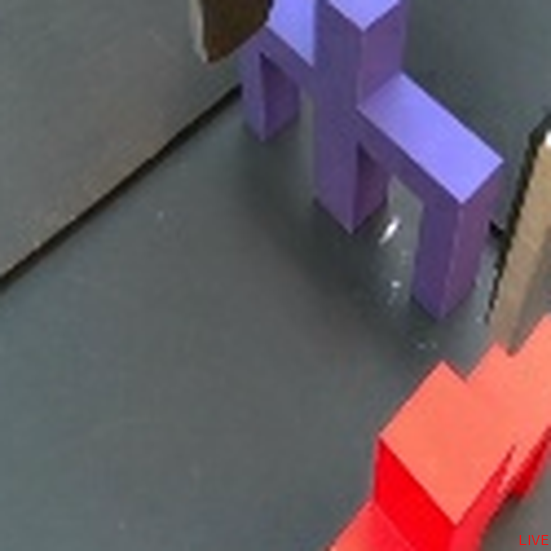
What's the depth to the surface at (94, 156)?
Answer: 38.2cm
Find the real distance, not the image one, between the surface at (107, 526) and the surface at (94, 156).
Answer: 15.4cm
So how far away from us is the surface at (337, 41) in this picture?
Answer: 31.6cm
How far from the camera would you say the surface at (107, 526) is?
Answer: 30.5cm
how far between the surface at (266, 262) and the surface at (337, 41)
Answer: 9.8cm
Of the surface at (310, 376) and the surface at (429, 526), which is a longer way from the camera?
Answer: the surface at (310, 376)
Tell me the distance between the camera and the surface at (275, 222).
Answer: 38.3cm
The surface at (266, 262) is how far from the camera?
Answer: 37.0cm
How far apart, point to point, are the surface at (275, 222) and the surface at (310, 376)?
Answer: 7.8cm
